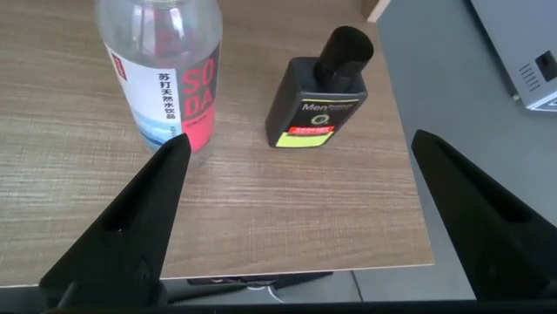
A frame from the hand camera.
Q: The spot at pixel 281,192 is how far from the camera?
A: 28.7 cm.
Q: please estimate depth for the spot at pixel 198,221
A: 25.3 cm.
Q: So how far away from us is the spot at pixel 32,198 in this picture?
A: 22.3 cm.
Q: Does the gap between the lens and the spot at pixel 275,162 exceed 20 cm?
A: Yes.
